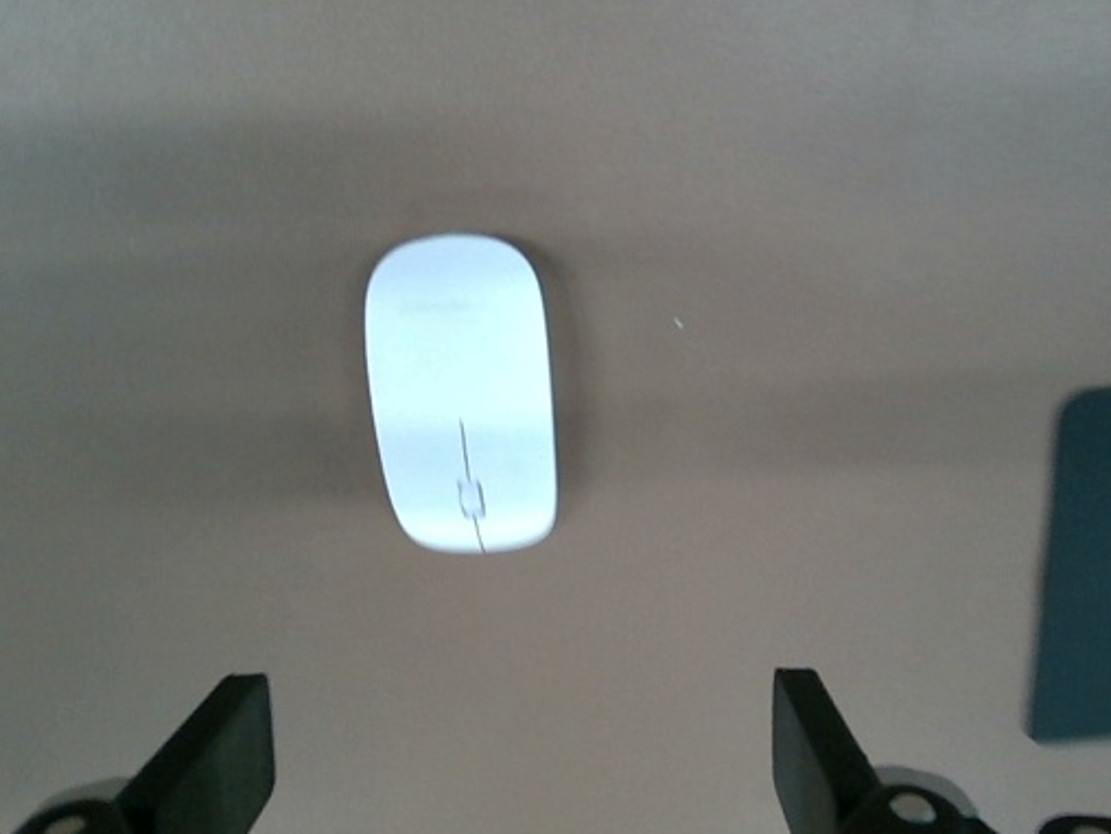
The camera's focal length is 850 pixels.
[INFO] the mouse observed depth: 27.4 cm
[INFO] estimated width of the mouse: 5.9 cm
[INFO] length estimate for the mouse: 11.2 cm
